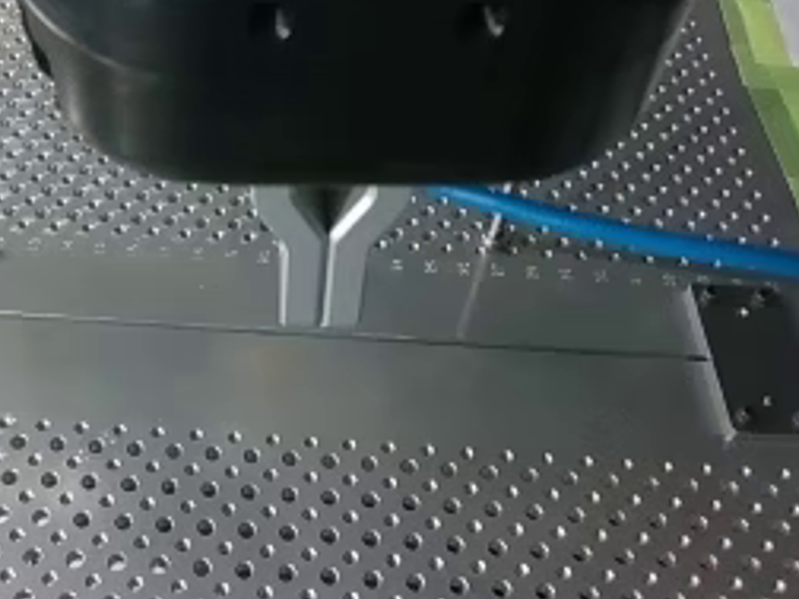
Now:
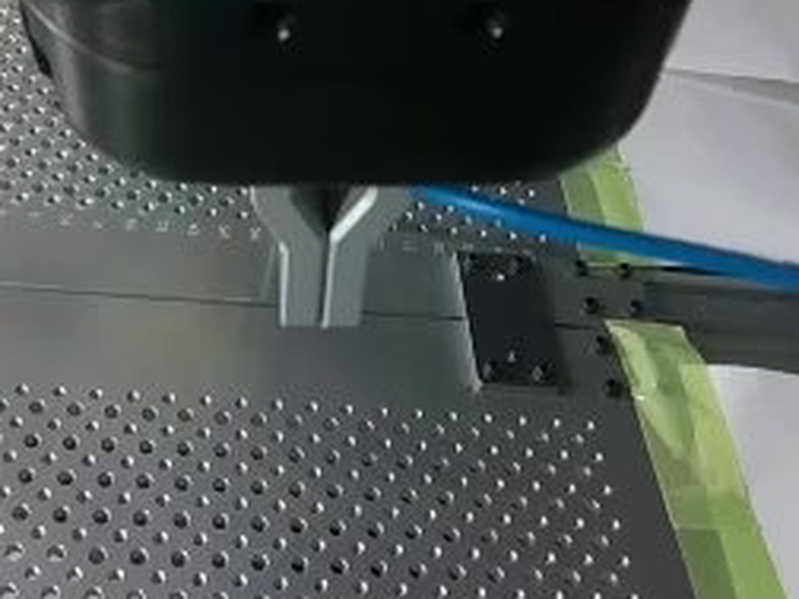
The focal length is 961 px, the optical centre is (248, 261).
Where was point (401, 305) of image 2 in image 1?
[632, 345]
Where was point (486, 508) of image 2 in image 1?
[755, 574]
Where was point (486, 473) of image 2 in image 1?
[751, 534]
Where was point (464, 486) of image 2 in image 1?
[727, 548]
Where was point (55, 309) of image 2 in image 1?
[261, 351]
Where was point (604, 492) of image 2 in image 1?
out of view
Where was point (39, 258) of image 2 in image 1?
[241, 298]
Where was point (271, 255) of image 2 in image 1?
[482, 291]
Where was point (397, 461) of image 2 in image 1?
[648, 519]
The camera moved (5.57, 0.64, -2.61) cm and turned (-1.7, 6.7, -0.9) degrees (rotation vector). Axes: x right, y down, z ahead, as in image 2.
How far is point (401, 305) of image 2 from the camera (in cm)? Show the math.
In image 1: (632, 345)
Lens distortion: small
Without the rotation = (632, 345) rotated by (1.7, -6.7, 0.9) degrees = (505, 319)
Disparity in x = 505 - 401 = 104 px
Pixels from centre = 505 - 248 = 257 px
Depth = (focal length × move right - pixels from centre × move ahead) / disparity = (961 × 5.57 - 257 × (-2.61)) / 104 = (5352.77 - (-670.77)) / 104 = 6023.54 / 104 = 57.9 cm
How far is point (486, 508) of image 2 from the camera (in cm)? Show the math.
In image 1: (755, 574)
Lens distortion: small
Without the rotation = (755, 574) rotated by (1.7, -6.7, 0.9) degrees = (611, 534)
Disparity in x = 611 - 486 = 125 px
Pixels from centre = 611 - 248 = 363 px
Depth = (focal length × move right - pixels from centre × move ahead) / disparity = (961 × 5.57 - 363 × (-2.61)) / 125 = (5352.77 - (-947.43)) / 125 = 6300.2 / 125 = 50.4 cm
